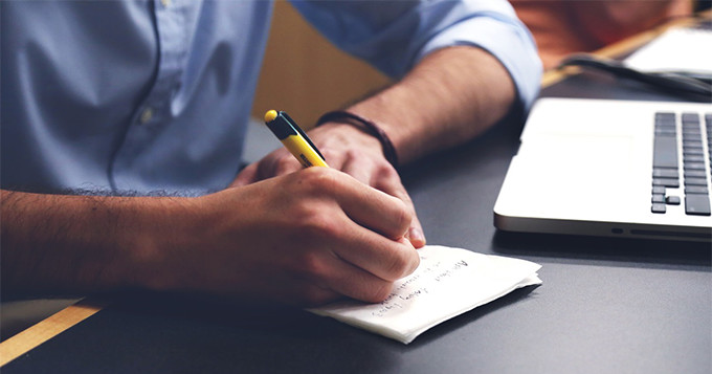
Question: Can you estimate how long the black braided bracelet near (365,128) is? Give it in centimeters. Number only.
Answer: 7.0

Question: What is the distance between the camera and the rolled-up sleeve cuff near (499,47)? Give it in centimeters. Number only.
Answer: 110.2

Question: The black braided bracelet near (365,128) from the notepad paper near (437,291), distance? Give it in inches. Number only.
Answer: 10.0

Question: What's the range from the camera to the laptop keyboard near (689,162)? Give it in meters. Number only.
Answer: 0.864

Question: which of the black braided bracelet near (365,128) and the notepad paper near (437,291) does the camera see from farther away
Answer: black braided bracelet

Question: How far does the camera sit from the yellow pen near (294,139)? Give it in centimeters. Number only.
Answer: 73.7

